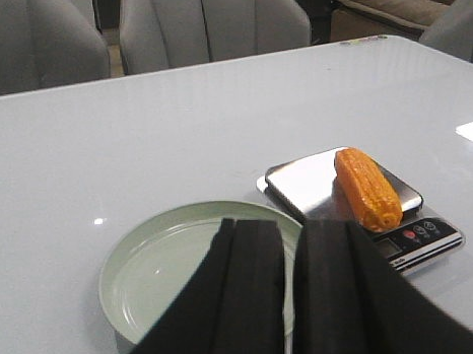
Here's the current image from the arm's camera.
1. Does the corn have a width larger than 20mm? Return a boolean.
True
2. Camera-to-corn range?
467mm
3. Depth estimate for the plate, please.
475mm
